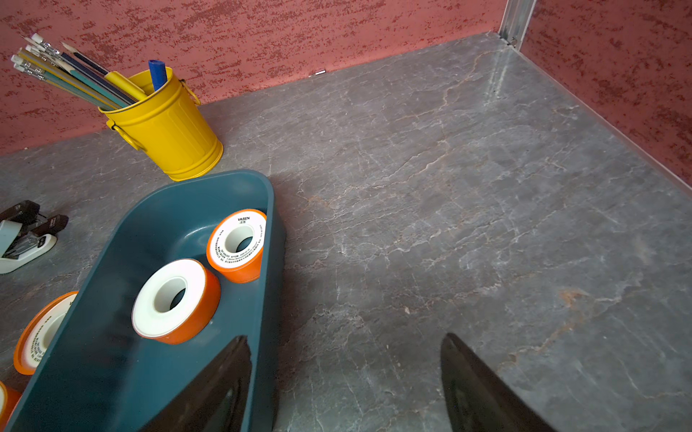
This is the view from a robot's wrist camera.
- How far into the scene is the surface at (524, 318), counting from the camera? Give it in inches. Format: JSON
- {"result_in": 7.6}
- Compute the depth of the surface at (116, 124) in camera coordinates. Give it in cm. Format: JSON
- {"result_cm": 29.4}
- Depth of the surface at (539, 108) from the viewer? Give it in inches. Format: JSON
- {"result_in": 12.5}
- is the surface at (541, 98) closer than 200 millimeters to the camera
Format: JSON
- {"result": false}
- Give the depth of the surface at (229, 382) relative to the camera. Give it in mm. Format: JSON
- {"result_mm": 80}
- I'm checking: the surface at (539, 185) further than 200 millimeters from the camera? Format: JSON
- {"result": true}
